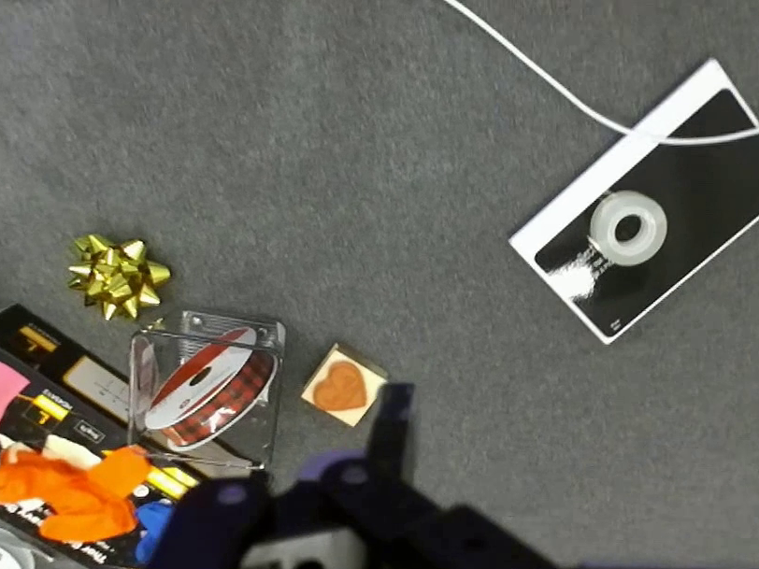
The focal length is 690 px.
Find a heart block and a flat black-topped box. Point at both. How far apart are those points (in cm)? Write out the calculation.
Heart block: pixel (343, 386), depth ≈ 54.6 cm
Flat black-topped box: pixel (687, 188), depth ≈ 51.7 cm
Offset in the image plane ≈ 30.5 cm
Depth offset = 54.6 - 51.7 = 2.9 cm
Total distance = sqrt(offset in the image plane^2 + depth offset^2) = sqrt(30.5^2 + 2.9^2) = 30.6 cm
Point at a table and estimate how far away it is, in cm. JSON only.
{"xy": [408, 205], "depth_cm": 51.7}
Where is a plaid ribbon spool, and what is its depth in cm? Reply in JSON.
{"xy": [221, 397], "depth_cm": 45.9}
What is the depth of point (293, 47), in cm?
46.9
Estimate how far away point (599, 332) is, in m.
0.562
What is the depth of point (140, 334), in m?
0.487
